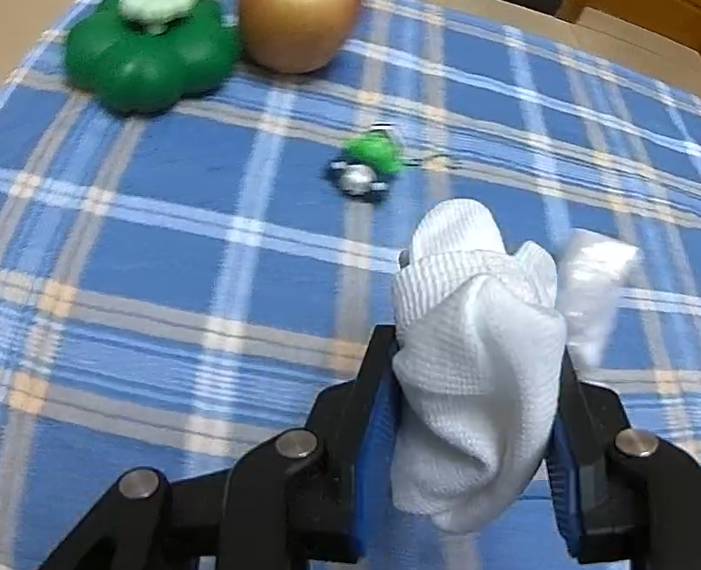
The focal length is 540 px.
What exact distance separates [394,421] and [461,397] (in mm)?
19

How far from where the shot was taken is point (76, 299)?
18.6cm

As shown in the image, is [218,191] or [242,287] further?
[218,191]

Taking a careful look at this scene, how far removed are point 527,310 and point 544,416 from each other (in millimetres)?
18

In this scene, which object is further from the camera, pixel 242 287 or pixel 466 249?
pixel 242 287

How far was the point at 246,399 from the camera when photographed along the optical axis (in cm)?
18.3

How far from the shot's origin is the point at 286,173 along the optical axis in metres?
0.24

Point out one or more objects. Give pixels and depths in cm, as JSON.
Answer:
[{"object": "apple", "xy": [300, 23], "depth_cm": 24.4}, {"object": "crumpled white plastic wrapper", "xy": [593, 282], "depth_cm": 20.9}, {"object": "blue plaid tablecloth", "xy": [131, 290], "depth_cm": 19.4}, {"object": "green clover-shaped container", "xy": [153, 54], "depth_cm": 22.9}]

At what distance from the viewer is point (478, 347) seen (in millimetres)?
87

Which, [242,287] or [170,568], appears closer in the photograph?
[170,568]

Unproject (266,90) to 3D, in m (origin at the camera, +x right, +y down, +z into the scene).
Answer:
(-0.048, -0.100, 0.270)

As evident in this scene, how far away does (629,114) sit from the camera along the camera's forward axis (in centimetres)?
35.0

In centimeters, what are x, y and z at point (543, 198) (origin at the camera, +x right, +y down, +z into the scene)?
(10.2, -4.6, 27.1)

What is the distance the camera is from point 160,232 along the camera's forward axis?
211 millimetres

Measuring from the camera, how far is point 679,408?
213 mm

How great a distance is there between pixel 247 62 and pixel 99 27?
8.9 cm

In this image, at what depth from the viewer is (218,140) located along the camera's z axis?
0.799ft

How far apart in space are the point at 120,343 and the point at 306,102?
0.518 ft
